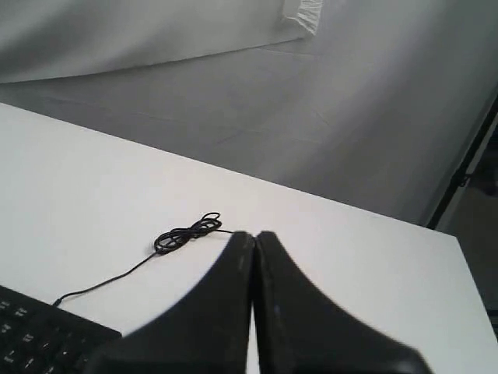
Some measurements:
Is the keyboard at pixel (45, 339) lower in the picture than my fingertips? Yes.
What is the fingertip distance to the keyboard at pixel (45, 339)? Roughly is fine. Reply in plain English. The gap from the gripper tips to the keyboard at pixel (45, 339) is around 31 centimetres.
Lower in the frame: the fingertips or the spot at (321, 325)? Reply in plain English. The spot at (321, 325) is lower in the frame.
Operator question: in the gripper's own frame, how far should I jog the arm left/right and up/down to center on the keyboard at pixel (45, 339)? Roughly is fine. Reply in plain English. Aligning the claw with the keyboard at pixel (45, 339) in the end effector's frame takes 18 centimetres left and 19 centimetres down.
